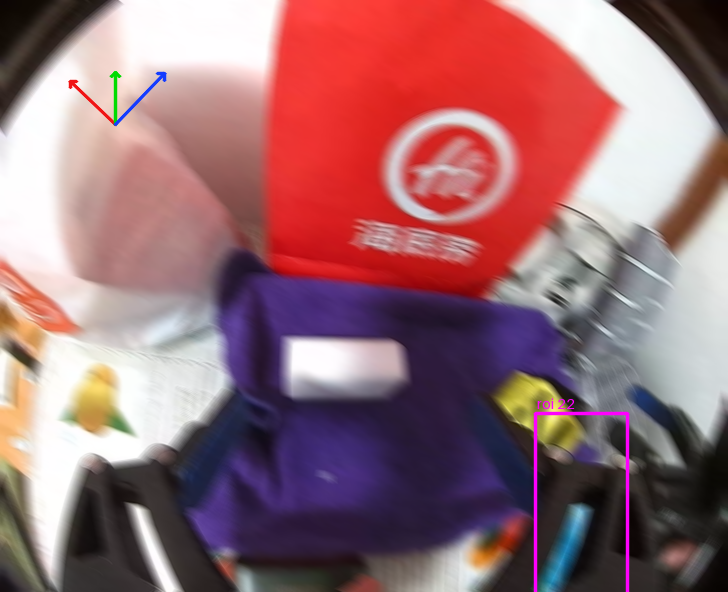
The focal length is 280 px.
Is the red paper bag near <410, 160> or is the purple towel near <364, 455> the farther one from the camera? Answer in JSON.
{"estimate": "purple towel"}

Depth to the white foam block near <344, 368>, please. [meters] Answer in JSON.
{"estimate_m": 0.179}

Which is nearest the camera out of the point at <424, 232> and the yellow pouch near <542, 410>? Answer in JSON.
{"estimate": "point at <424, 232>"}

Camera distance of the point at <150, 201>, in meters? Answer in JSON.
{"estimate_m": 0.111}

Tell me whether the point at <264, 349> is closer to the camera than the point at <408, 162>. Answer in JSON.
{"estimate": false}

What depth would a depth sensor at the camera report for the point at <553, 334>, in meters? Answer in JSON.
{"estimate_m": 0.272}

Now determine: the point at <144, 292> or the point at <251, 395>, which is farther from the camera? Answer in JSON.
{"estimate": "point at <251, 395>"}

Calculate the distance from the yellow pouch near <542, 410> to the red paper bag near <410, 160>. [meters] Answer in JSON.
{"estimate_m": 0.255}

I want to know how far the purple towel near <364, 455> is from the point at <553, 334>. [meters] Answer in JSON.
{"estimate_m": 0.250}

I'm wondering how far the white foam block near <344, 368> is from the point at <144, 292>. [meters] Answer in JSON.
{"estimate_m": 0.137}

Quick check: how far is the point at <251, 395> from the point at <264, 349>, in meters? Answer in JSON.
{"estimate_m": 0.048}

